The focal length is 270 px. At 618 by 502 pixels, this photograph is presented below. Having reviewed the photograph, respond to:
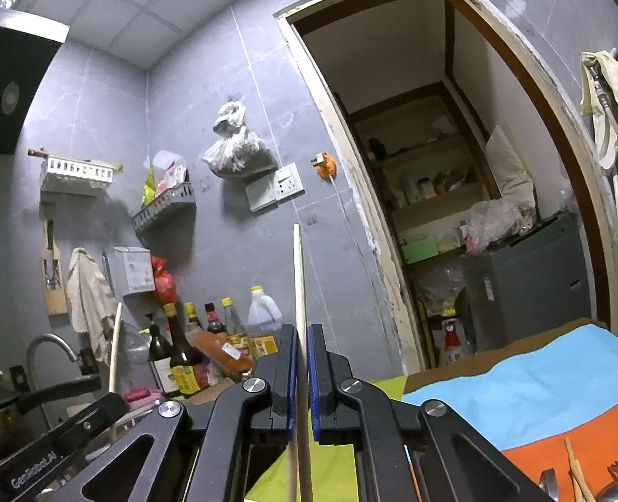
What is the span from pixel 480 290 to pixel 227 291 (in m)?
1.05

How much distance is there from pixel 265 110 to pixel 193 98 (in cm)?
38.9

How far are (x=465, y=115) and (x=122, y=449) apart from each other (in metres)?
2.17

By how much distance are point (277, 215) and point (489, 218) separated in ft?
2.98

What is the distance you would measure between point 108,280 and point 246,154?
58.9 centimetres

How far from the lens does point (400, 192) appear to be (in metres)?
1.87

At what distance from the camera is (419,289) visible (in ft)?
5.80

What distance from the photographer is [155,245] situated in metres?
0.93

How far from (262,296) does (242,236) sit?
0.20m

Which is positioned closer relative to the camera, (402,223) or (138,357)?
(138,357)

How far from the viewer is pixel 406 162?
1.86 metres

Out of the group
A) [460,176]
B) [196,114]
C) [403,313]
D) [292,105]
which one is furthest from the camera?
[460,176]

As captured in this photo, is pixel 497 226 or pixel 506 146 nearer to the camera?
pixel 497 226

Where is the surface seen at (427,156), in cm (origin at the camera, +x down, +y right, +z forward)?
(-70.3, 88.3, 180.3)

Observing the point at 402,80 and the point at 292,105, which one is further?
the point at 402,80

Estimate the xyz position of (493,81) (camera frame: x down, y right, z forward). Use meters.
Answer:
(-0.885, 0.968, 0.963)

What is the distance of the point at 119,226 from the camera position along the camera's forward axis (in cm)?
79.8

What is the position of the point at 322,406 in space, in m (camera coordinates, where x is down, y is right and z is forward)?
(0.046, 0.004, 0.071)

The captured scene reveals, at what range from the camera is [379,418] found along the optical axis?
6.2cm

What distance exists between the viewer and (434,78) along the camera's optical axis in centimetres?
163.0

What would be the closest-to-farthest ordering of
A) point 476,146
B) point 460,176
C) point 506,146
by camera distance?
point 506,146, point 476,146, point 460,176

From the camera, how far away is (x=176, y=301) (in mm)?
854

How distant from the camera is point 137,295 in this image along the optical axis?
77.9 cm
